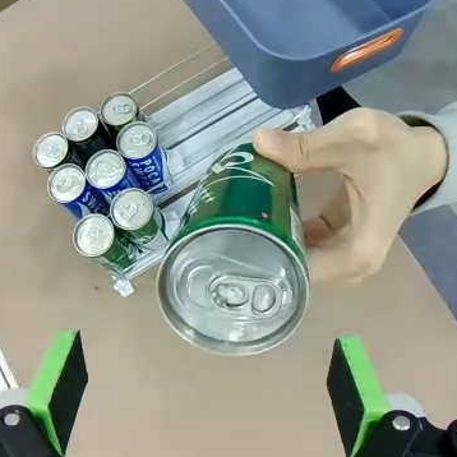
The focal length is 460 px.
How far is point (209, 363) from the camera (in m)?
0.607
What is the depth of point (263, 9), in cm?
45.0
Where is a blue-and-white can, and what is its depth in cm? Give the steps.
Pixel: (139, 147)
Edges: (130, 167), (161, 148)
Apparent size = √((161 − 130)² + (167 − 148)²) = 36 px
True size ≈ 4.6 cm
Depth = focal length × true size / apparent size = 460 × 4.6 / 36 = 58.8 cm
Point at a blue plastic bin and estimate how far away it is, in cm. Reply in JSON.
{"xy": [309, 0], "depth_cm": 44.8}
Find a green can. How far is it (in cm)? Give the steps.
Pixel: (96, 240)
Edges: (91, 258), (116, 232)
Apparent size = √((116 − 91)² + (258 − 232)²) = 36 px
True size ≈ 4.2 cm
Depth = focal length × true size / apparent size = 460 × 4.2 / 36 = 53.7 cm
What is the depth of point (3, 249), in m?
0.693
